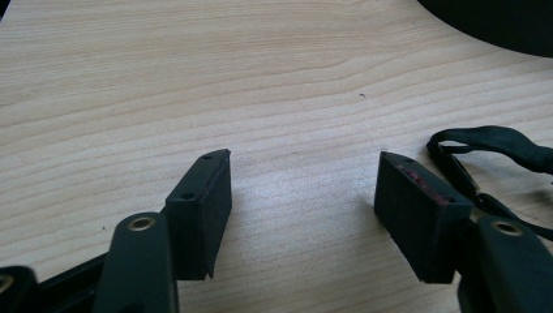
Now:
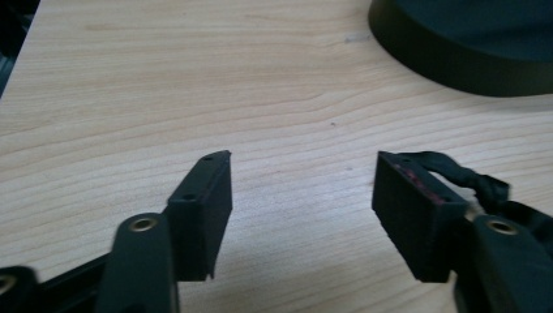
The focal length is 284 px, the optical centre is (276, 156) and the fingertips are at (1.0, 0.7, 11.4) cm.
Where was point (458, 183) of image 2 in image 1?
[532, 166]
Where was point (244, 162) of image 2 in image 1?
[254, 141]
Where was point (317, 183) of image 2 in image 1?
[344, 167]
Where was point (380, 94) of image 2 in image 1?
[420, 59]
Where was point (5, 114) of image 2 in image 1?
out of view
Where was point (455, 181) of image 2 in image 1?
[528, 165]
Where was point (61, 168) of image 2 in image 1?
[39, 150]
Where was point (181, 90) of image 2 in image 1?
[181, 58]
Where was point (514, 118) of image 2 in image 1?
out of view
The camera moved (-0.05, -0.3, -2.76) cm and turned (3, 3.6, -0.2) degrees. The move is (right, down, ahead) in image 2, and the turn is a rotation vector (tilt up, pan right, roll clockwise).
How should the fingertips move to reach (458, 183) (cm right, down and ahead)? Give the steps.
In image 1: (532, 166)
Lens distortion: small
With the camera's turn undone = (532, 166) rotated by (-3, -3.6, 0.2) degrees = (502, 181)
Parallax in x = 502 − 458 = 44 px
Pixels from centre = 502 − 276 = 226 px
Depth = (focal length × move right − pixels from centre × move ahead) ÷ parallax = (284 × (-0.05) − 226 × (-2.76)) ÷ 44 = (-14.2 − (-623.76)) ÷ 44 = 609.56 ÷ 44 = 13.9 cm
Right of the camera = (x − centre x) × depth ÷ focal length = (458 − 276) × 13.9 ÷ 284 = 8.9 cm
Down from the camera = (y − centre y) × depth ÷ focal length = (183 − 156) × 13.9 ÷ 284 = 1.3 cm
Offset = (right, down, depth) − fingertips = (8.9, 1.3, 13.9) − (1.0, 0.7, 11.4) = (7.9, 0.6, 2.5) cm
Between the fingers? no
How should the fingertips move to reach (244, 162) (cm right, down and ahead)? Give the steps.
In image 1: (254, 141)
Lens distortion: small
With the camera's turn undone = (254, 141) rotated by (-3, -3.6, 0.2) degrees = (236, 156)
Parallax in x = 236 − 244 = -8 px, too small to triangulate
Depth by eye ≈ 15.0 cm
Right of the camera = (x − centre x) × depth ÷ focal length = (244 − 276) × 15.0 ÷ 284 = -1.7 cm
Down from the camera = (y − centre y) × depth ÷ focal length = (162 − 156) × 15.0 ÷ 284 = 0.3 cm
Offset = (right, down, depth) − fingertips = (-1.7, 0.3, 15.0) − (1.0, 0.7, 11.4) = (-2.7, -0.4, 3.6) cm
Between the fingers? no
